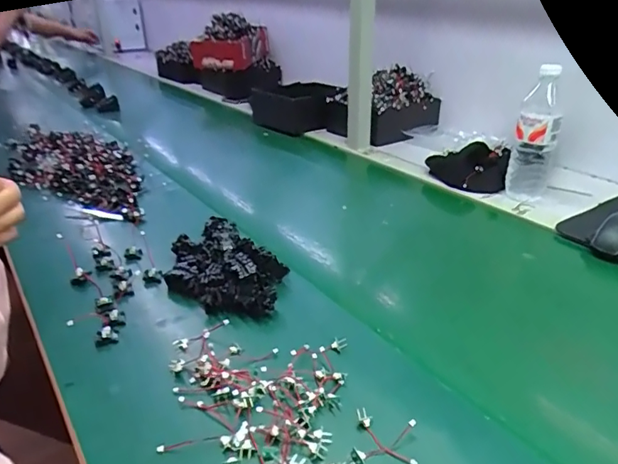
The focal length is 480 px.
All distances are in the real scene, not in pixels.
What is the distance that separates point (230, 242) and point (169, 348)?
0.561ft

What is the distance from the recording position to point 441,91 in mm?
1290

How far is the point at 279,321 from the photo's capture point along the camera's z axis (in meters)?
0.56

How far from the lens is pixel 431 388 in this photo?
1.468ft

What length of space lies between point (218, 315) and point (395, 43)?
104.6 cm

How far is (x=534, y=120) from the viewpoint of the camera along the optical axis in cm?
82.9

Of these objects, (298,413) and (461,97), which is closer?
(298,413)

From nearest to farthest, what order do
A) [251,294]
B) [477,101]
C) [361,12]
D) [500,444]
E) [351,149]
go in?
[500,444], [251,294], [361,12], [351,149], [477,101]

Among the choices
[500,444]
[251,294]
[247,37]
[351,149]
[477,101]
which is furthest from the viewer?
[247,37]

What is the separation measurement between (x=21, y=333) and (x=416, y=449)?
54.2 centimetres

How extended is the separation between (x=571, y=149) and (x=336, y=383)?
90.1 centimetres

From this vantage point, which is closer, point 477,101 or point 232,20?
point 477,101

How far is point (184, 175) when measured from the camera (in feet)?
3.17

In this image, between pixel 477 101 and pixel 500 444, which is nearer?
pixel 500 444

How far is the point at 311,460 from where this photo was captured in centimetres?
39.1

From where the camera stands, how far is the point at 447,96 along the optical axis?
4.235 ft

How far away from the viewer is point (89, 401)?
45.7 cm

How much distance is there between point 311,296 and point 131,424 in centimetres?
26.2

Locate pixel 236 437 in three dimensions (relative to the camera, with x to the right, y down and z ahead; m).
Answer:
(-0.061, 0.173, 0.408)

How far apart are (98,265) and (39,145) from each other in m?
0.64

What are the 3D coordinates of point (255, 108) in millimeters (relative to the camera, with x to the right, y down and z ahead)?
(-161, -371, 1447)

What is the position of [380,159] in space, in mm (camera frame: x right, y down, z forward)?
(165, -169, 1118)

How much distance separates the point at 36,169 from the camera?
37.47 inches
